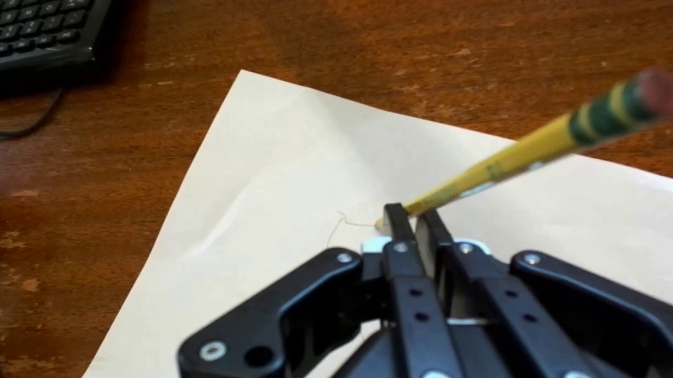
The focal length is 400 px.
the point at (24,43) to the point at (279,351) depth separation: 0.210 m.
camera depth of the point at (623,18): 0.246 m.
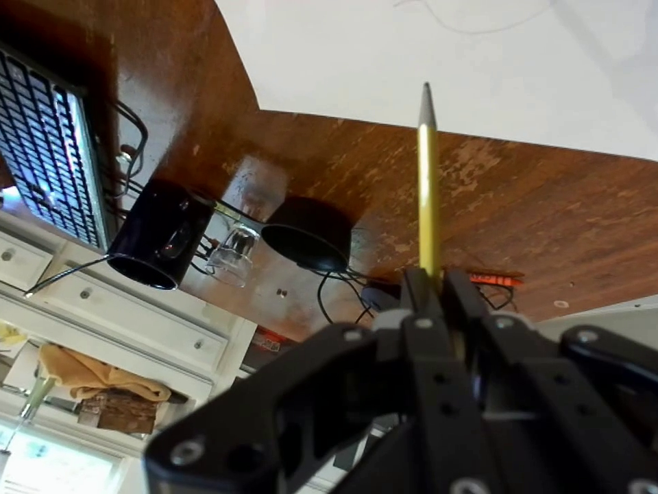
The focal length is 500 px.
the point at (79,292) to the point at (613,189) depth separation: 1.408 m.
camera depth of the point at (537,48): 0.261 m.
